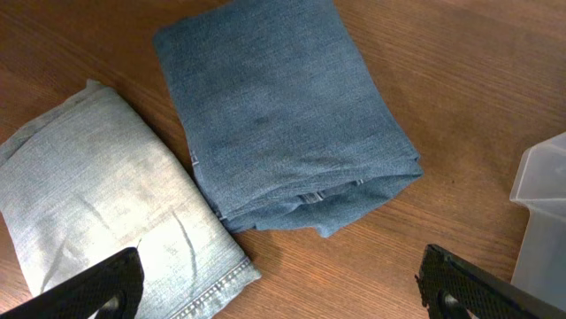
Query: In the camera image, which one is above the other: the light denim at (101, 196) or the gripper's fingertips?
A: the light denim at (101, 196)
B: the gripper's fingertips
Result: A
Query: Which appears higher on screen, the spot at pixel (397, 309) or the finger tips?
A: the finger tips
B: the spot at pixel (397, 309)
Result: A
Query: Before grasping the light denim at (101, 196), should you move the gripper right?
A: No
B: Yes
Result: A
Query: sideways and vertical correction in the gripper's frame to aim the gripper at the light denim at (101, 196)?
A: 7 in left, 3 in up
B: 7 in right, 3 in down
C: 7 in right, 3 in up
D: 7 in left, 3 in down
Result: D
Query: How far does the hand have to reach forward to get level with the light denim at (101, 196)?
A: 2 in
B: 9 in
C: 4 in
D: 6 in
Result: D
